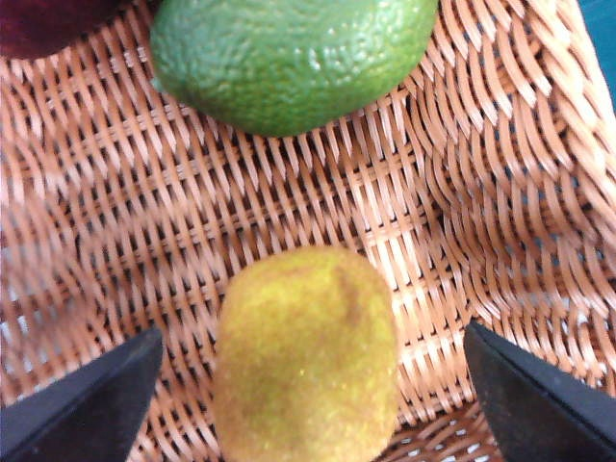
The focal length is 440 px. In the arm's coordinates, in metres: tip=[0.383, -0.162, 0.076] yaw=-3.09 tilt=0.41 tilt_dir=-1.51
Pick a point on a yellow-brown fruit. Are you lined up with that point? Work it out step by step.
Yellow-brown fruit: pixel (305, 355)
Going straight down, the gripper lands at: (318, 336)
Gap right in the image ≈ -0.003 m
Gap up in the image ≈ -0.003 m
Image right, in the arm's axes = (cos(yaw), sin(yaw)) = (cos(-3.09), sin(-3.09)) = (-0.999, -0.052)
Image up, in the arm's axes = (-sin(yaw), cos(yaw)) = (0.052, -0.999)
Move = gap right × image right + gap up × image up = -0.003 × (-0.999, -0.052) + (-0.003) × (0.052, -0.999) = (0.003, 0.003) m
New position = tip + move = (0.383, -0.162) + (0.003, 0.003) = (0.386, -0.159) m
Length of the move = √(0.003² + 0.003²) = 0.004 m
Lined up (within 0.02 m)? 0.004 < 0.02, so yes
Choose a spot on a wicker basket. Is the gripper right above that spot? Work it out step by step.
Wicker basket: pixel (539, 192)
Going straight down, the gripper lands at: (318, 336)
Gap right in the image ≈ 0.063 m
Gap up in the image ≈ 0.041 m
Image right, in the arm's axes = (cos(yaw), sin(yaw)) = (cos(-3.09), sin(-3.09)) = (-0.999, -0.052)
Image up, in the arm's axes = (-sin(yaw), cos(yaw)) = (0.052, -0.999)
Move = gap right × image right + gap up × image up = 0.063 × (-0.999, -0.052) + 0.041 × (0.052, -0.999) = (-0.061, -0.044) m
New position = tip + move = (0.383, -0.162) + (-0.061, -0.044) = (0.322, -0.206) m
Length of the move = √((-0.061)² + (-0.044)²) = 0.075 m
Lined up (within 0.02 m)? 0.075 ≥ 0.02, so no
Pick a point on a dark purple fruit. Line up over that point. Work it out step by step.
Dark purple fruit: pixel (49, 19)
Going straight down, the gripper lands at: (318, 336)
Gap right in the image ≈ -0.075 m
Gap up in the image ≈ 0.090 m
Image right, in the arm's axes = (cos(yaw), sin(yaw)) = (cos(-3.09), sin(-3.09)) = (-0.999, -0.052)
Image up, in the arm's axes = (-sin(yaw), cos(yaw)) = (0.052, -0.999)
Move = gap right × image right + gap up × image up = -0.075 × (-0.999, -0.052) + 0.090 × (0.052, -0.999) = (0.080, -0.086) m
New position = tip + move = (0.383, -0.162) + (0.080, -0.086) = (0.463, -0.248) m
Length of the move = √(0.080² + (-0.086)²) = 0.117 m
Lined up already (within 0.02 m)? 0.117 ≥ 0.02, so no
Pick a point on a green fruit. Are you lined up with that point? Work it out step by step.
Green fruit: pixel (288, 58)
Going straight down, the gripper lands at: (318, 336)
Gap right in the image ≈ -0.007 m
Gap up in the image ≈ 0.073 m
Image right, in the arm's axes = (cos(yaw), sin(yaw)) = (cos(-3.09), sin(-3.09)) = (-0.999, -0.052)
Image up, in the arm's axes = (-sin(yaw), cos(yaw)) = (0.052, -0.999)
Move = gap right × image right + gap up × image up = -0.007 × (-0.999, -0.052) + 0.073 × (0.052, -0.999) = (0.011, -0.073) m
New position = tip + move = (0.383, -0.162) + (0.011, -0.073) = (0.394, -0.235) m
Length of the move = √(0.011² + (-0.073)²) = 0.074 m
Lined up (within 0.02 m)? 0.074 ≥ 0.02, so no
